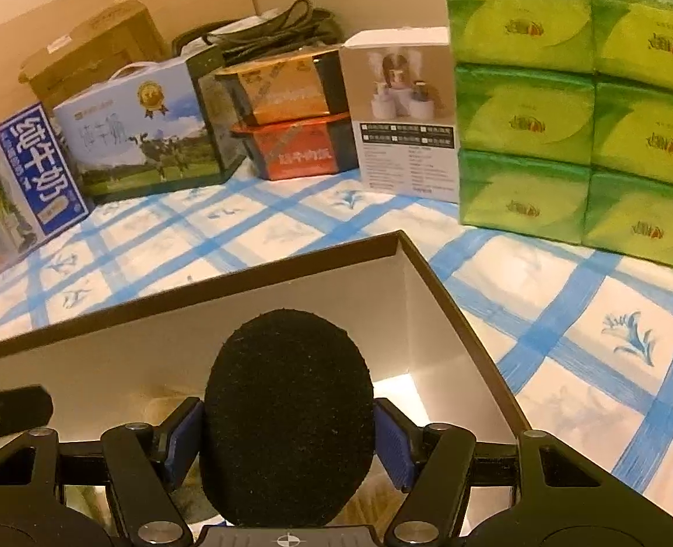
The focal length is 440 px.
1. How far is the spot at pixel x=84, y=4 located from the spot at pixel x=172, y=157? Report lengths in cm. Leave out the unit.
100.5
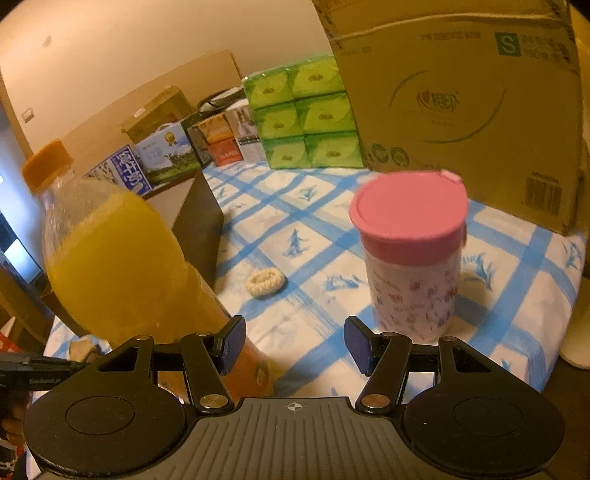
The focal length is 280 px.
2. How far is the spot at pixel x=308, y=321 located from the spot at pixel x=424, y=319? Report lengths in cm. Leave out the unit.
13.4
